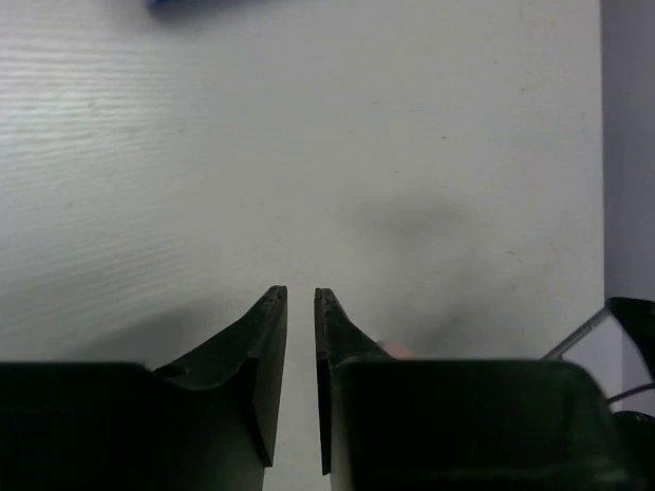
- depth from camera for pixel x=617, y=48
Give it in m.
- Close to 0.532 m.
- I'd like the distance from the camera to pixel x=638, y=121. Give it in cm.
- 53.7 cm from the camera.
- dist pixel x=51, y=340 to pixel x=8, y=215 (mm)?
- The distance is about 59 mm.
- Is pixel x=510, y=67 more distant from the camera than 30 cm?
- yes
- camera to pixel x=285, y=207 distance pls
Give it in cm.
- Around 25.7 cm.
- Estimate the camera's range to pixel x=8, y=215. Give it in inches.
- 6.8 in or so.
